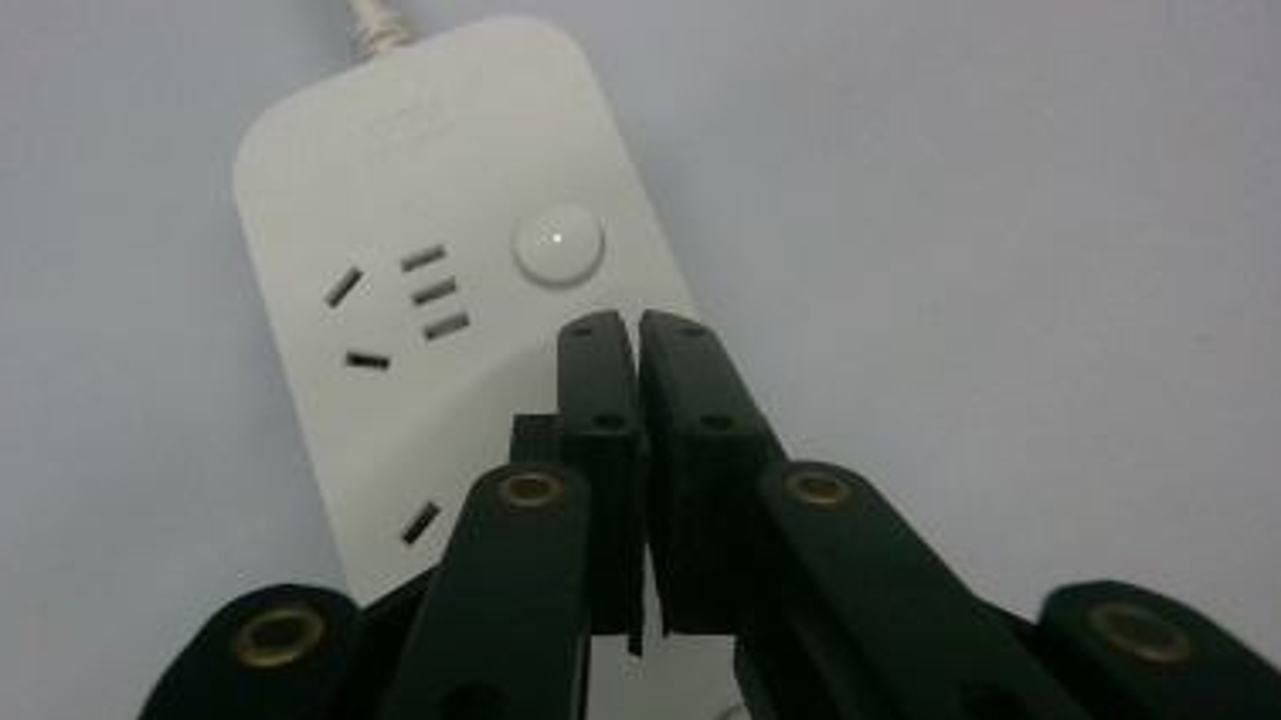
[request] Say the depth of the round button near <558, 246>. I need it in cm. A rough figure will do.
[reply] 13
[request] How far away from the viewer does the socket group near <385, 307> sit in cm? A rough figure will do.
[reply] 13
